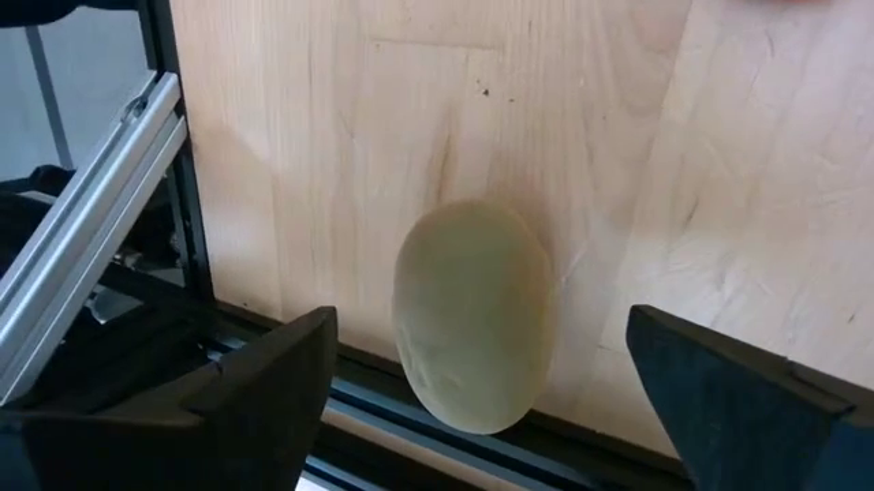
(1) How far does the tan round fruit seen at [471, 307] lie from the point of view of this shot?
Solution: 124 millimetres
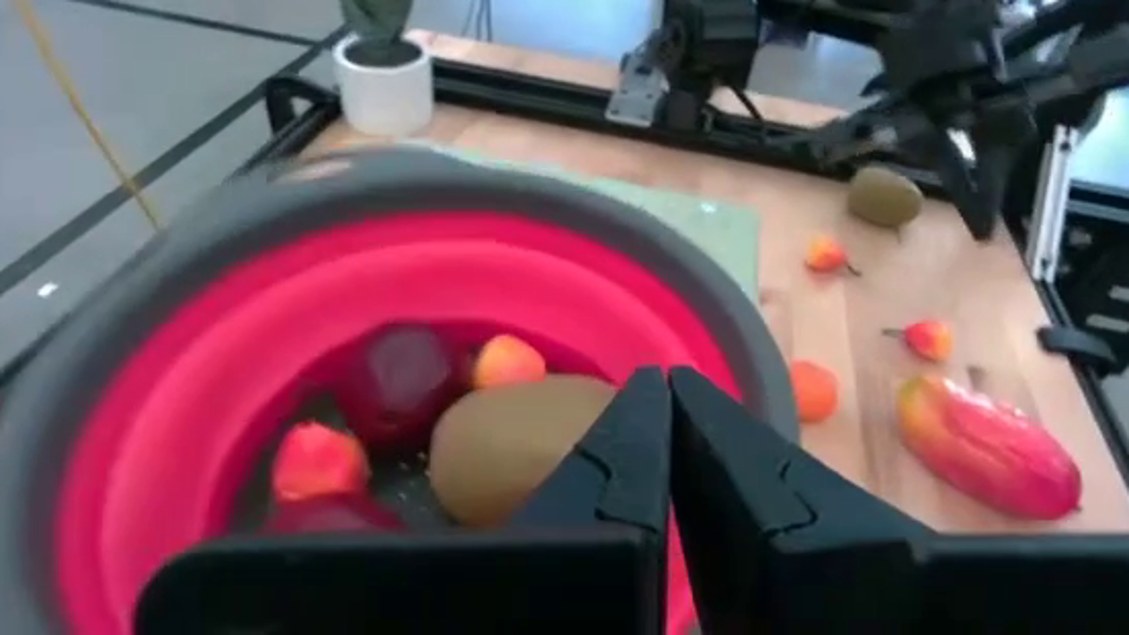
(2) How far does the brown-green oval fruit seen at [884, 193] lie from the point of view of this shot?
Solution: 653 millimetres
